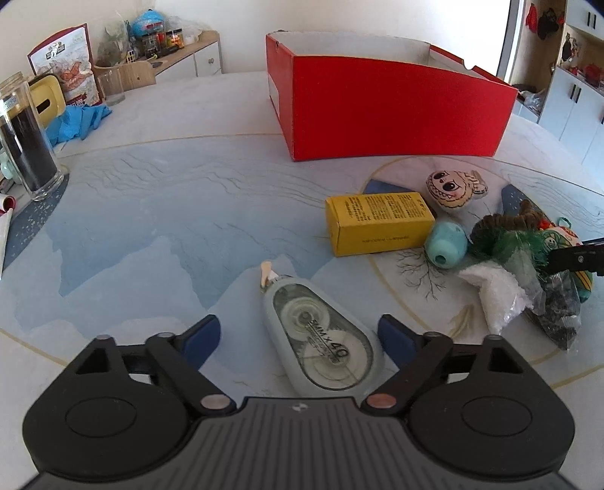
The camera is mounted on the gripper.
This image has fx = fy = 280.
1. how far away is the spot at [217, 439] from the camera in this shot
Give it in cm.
4.7 cm
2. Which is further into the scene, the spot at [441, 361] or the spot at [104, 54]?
the spot at [104, 54]
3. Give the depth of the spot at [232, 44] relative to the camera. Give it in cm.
94.9 cm
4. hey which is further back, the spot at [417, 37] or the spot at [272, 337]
the spot at [417, 37]
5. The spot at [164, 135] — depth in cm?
33.1 cm
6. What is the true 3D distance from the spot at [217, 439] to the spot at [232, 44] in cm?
131.6 cm
